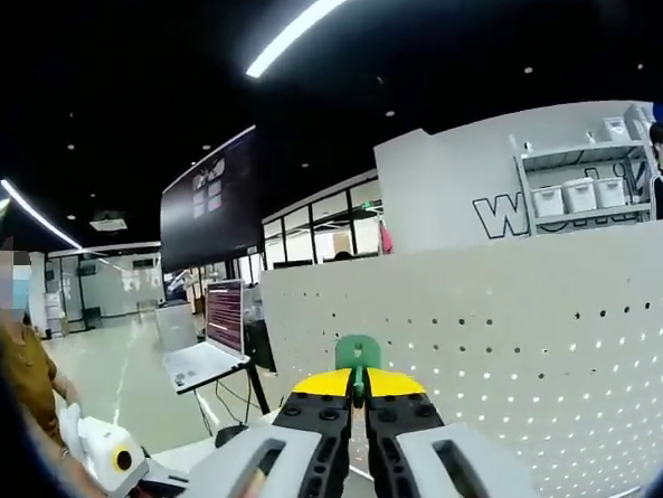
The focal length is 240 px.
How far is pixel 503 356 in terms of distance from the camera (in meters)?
0.143

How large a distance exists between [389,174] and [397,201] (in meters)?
0.386

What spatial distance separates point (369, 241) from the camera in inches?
145.67

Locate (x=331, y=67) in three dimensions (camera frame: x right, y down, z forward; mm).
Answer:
(-48, -1676, 1718)

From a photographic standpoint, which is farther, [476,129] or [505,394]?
[476,129]

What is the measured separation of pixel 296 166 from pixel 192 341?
3402 millimetres

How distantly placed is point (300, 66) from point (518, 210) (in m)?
2.565

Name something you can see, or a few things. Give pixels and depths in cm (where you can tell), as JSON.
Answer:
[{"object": "person", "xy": [28, 386]}, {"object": "mounting plate", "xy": [520, 363], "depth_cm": 13.1}, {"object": "stand", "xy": [255, 385], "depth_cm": 74.8}, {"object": "green hook", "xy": [358, 350], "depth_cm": 11.7}]

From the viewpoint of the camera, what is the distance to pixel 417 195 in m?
2.567

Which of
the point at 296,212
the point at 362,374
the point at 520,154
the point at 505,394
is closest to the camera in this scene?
the point at 362,374

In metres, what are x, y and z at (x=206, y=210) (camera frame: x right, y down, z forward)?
(-0.385, -0.118, 0.647)

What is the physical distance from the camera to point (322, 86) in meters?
1.982

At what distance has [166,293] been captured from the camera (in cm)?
395.9

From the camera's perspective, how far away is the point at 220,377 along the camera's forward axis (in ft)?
1.776

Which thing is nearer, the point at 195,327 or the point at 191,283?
the point at 195,327

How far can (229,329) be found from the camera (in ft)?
2.281

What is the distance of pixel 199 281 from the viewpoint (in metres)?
4.011

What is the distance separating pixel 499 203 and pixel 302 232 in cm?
358.9
